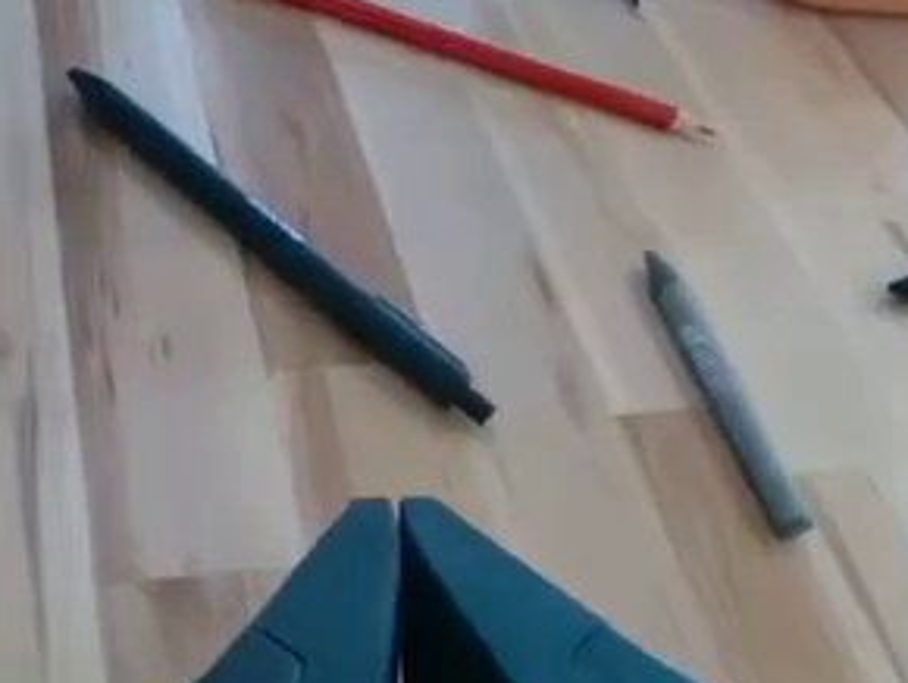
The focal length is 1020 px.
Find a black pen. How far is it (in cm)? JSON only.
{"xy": [358, 305], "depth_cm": 24.7}
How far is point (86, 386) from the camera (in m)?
0.22
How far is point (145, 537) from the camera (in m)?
0.20
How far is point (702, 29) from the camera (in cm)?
38.0
